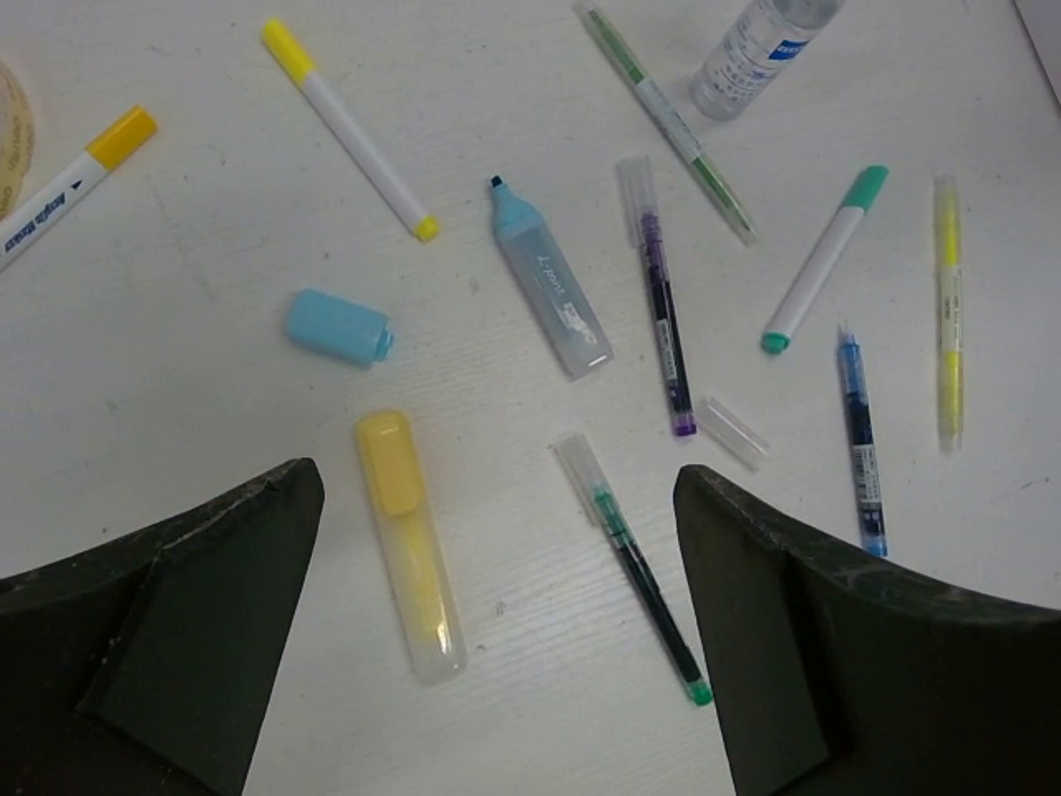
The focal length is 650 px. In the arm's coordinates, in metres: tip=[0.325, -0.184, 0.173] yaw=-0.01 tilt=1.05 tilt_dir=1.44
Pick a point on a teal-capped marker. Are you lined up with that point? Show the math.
Teal-capped marker: at (783, 327)
Where the gripper would land if lowered vertically: (438, 488)
Offset right in the image ≈ 0.173 m
Offset up in the image ≈ 0.083 m
Image right, in the arm's axes = (cos(yaw), sin(yaw)) = (cos(-0.01), sin(-0.01)) = (1.000, -0.010)
Image up, in the arm's axes = (-sin(yaw), cos(yaw)) = (0.010, 1.000)
Move = offset right × image right + offset up × image up = 0.173 × (1.000, -0.010) + 0.083 × (0.010, 1.000) = (0.174, 0.081) m
New position = tip + move = (0.325, -0.184) + (0.174, 0.081) = (0.499, -0.103) m
Length of the move = √(0.174² + 0.081²) = 0.192 m
Lined up (within 0.02 m)? 0.192 ≥ 0.02, so no
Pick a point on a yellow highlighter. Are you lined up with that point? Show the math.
Yellow highlighter: at (388, 460)
Where the gripper would land if lowered vertically: (438, 488)
Offset right in the image ≈ -0.023 m
Offset up in the image ≈ 0.012 m
Image right, in the arm's axes = (cos(yaw), sin(yaw)) = (cos(-0.01), sin(-0.01)) = (1.000, -0.010)
Image up, in the arm's axes = (-sin(yaw), cos(yaw)) = (0.010, 1.000)
Move = offset right × image right + offset up × image up = -0.023 × (1.000, -0.010) + 0.012 × (0.010, 1.000) = (-0.023, 0.012) m
New position = tip + move = (0.325, -0.184) + (-0.023, 0.012) = (0.302, -0.172) m
Length of the move = √((-0.023)² + 0.012²) = 0.026 m
Lined up (within 0.02 m)? 0.026 ≥ 0.02, so no
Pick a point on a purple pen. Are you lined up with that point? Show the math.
Purple pen: at (635, 169)
Where the gripper would land if lowered vertically: (438, 488)
Offset right in the image ≈ 0.093 m
Offset up in the image ≈ 0.158 m
Image right, in the arm's axes = (cos(yaw), sin(yaw)) = (cos(-0.01), sin(-0.01)) = (1.000, -0.010)
Image up, in the arm's axes = (-sin(yaw), cos(yaw)) = (0.010, 1.000)
Move = offset right × image right + offset up × image up = 0.093 × (1.000, -0.010) + 0.158 × (0.010, 1.000) = (0.095, 0.157) m
New position = tip + move = (0.325, -0.184) + (0.095, 0.157) = (0.420, -0.027) m
Length of the move = √(0.095² + 0.157²) = 0.184 m
Lined up (within 0.02 m)? 0.184 ≥ 0.02, so no
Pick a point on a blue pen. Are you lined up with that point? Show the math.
Blue pen: at (856, 397)
Where the gripper would land if lowered vertically: (438, 488)
Offset right in the image ≈ 0.215 m
Offset up in the image ≈ 0.048 m
Image right, in the arm's axes = (cos(yaw), sin(yaw)) = (cos(-0.01), sin(-0.01)) = (1.000, -0.010)
Image up, in the arm's axes = (-sin(yaw), cos(yaw)) = (0.010, 1.000)
Move = offset right × image right + offset up × image up = 0.215 × (1.000, -0.010) + 0.048 × (0.010, 1.000) = (0.215, 0.046) m
New position = tip + move = (0.325, -0.184) + (0.215, 0.046) = (0.540, -0.138) m
Length of the move = √(0.215² + 0.046²) = 0.220 m
Lined up (within 0.02 m)? 0.220 ≥ 0.02, so no
